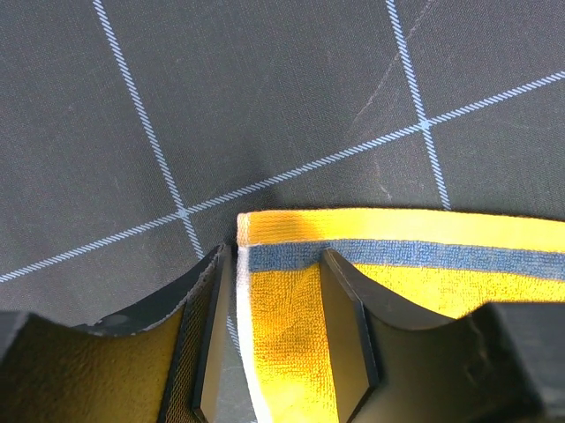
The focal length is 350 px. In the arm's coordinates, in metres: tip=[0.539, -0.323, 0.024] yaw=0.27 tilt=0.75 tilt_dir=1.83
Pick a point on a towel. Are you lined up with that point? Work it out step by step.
Towel: pixel (452, 262)
Going straight down, the gripper lands at: (275, 255)
Offset right in the picture ≈ 0.076 m
Offset up in the picture ≈ -0.002 m
Picture right, in the arm's axes = (cos(yaw), sin(yaw)) = (cos(0.27), sin(0.27)) = (0.964, 0.267)
Picture up, in the arm's axes = (-sin(yaw), cos(yaw)) = (-0.267, 0.964)
Move = offset right · picture right + offset up · picture up = 0.076 · (0.964, 0.267) + (-0.002) · (-0.267, 0.964) = (0.074, 0.018) m
Target = tip + move = (0.539, -0.323) + (0.074, 0.018) = (0.613, -0.305) m
Length of the move = √(0.074² + 0.018²) = 0.076 m
Lined up (within 0.02 m)? 0.076 ≥ 0.02, so no
